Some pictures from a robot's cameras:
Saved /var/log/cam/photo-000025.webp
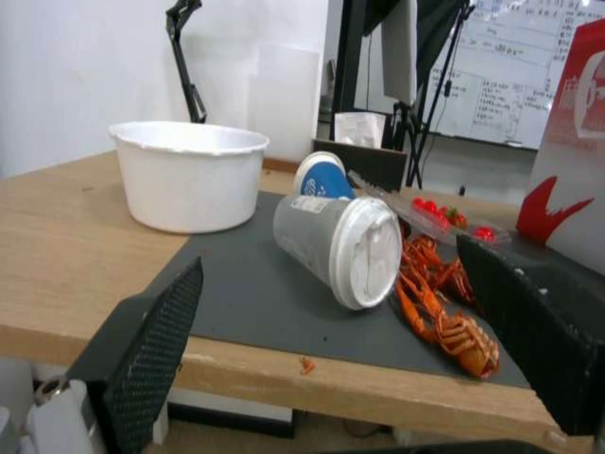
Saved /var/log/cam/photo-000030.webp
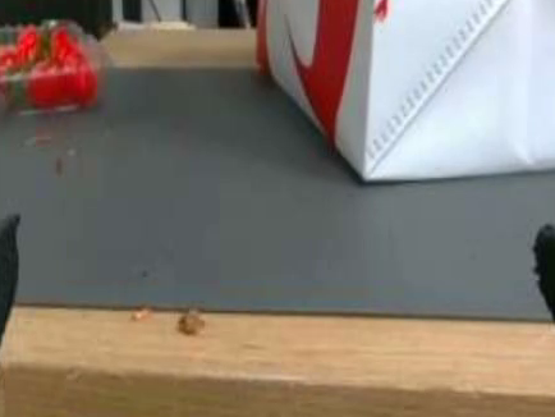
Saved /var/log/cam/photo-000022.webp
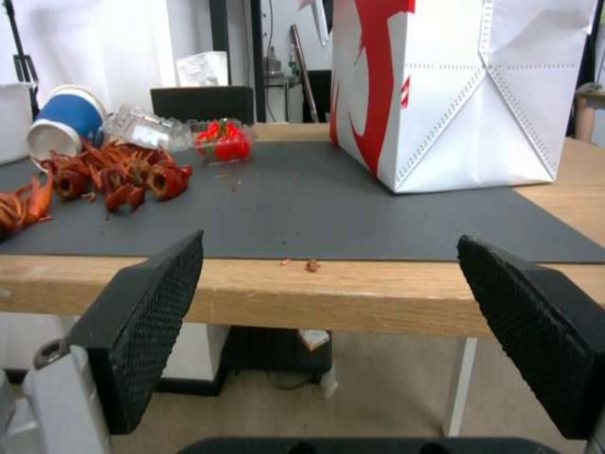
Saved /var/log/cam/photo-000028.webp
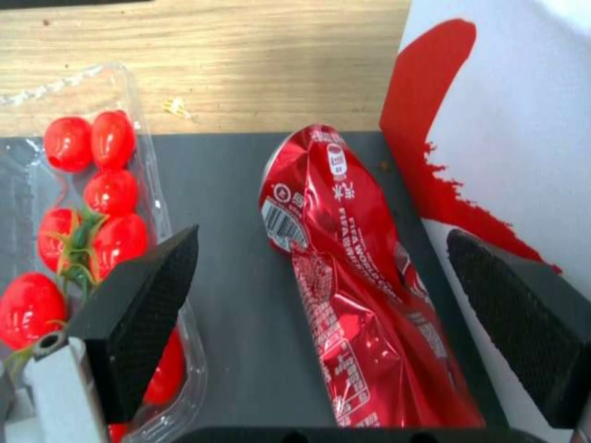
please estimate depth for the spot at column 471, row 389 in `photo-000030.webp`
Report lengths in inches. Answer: 7.9
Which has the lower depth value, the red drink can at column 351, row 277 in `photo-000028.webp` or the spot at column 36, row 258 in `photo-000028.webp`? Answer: red drink can at column 351, row 277 in `photo-000028.webp`
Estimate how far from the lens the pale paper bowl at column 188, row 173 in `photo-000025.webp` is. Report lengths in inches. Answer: 15.1
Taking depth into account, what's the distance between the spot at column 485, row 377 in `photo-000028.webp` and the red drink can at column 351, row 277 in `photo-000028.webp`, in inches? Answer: 3.6
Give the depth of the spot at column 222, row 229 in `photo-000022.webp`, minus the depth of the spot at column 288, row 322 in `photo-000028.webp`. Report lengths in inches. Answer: 3.9
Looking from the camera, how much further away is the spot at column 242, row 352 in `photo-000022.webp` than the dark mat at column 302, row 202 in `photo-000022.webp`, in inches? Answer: 37.0
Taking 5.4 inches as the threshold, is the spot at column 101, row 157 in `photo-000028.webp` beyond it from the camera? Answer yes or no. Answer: yes
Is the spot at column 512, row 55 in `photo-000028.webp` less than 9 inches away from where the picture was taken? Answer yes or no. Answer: yes
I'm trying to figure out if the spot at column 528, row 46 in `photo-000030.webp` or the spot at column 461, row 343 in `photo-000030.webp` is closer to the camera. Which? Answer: spot at column 461, row 343 in `photo-000030.webp`
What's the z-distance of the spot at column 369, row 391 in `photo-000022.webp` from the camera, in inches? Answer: 46.3
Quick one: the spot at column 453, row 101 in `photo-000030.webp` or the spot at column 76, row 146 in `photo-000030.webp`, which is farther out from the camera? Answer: spot at column 76, row 146 in `photo-000030.webp`
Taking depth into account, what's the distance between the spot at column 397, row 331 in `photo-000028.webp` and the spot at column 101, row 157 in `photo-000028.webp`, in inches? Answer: 7.8
